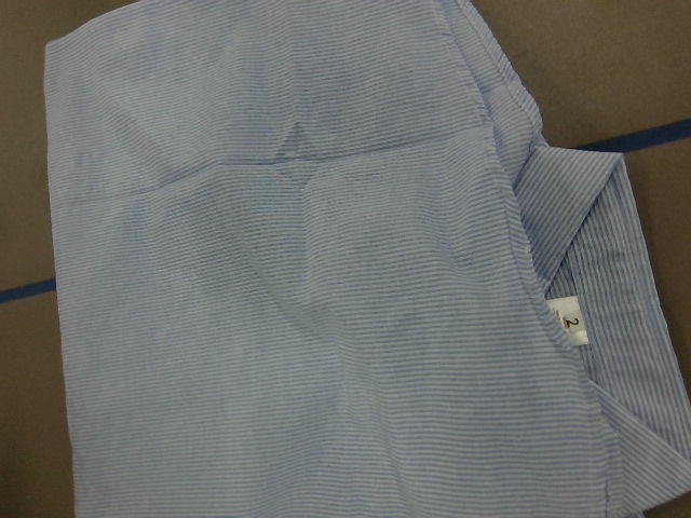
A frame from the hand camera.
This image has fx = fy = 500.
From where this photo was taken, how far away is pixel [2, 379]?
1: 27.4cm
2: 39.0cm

2

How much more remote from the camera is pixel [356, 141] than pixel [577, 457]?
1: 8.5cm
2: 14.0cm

1

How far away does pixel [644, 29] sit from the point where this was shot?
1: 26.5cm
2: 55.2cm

1

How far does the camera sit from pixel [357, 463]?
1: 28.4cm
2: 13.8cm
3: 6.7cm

1

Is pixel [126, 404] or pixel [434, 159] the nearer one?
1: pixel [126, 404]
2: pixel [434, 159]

2

